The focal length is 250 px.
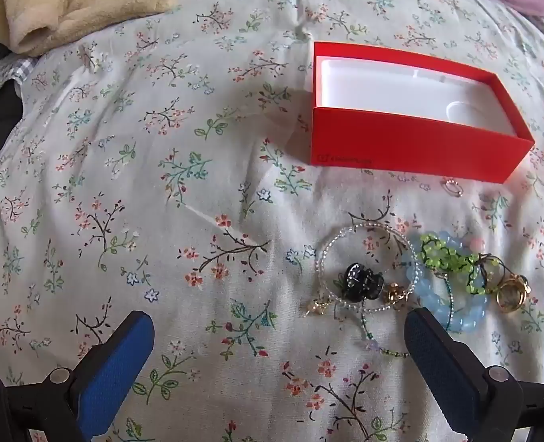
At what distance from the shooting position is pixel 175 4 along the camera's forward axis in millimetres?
349

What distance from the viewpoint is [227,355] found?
0.16 m

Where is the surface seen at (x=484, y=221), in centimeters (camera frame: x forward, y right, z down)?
(18.4, 16.5, 0.0)

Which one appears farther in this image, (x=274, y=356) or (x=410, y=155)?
(x=410, y=155)

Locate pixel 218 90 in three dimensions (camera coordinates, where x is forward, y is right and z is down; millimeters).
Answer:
(268, -54, -129)

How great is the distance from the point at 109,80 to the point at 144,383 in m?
0.39

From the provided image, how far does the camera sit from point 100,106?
0.31 metres

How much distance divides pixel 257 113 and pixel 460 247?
198 millimetres

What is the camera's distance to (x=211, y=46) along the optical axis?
0.31m

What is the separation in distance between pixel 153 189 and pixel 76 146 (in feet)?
0.51

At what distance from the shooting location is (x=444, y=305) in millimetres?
164

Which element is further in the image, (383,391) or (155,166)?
(155,166)

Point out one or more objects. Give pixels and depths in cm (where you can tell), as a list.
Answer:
- red box (412, 152): 19.3 cm
- small ring (453, 187)

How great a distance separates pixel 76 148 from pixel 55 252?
13.5cm

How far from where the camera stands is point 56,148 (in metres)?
0.28

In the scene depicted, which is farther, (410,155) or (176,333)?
(410,155)

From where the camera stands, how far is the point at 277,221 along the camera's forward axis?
0.648ft

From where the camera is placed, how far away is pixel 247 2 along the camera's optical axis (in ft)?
1.07
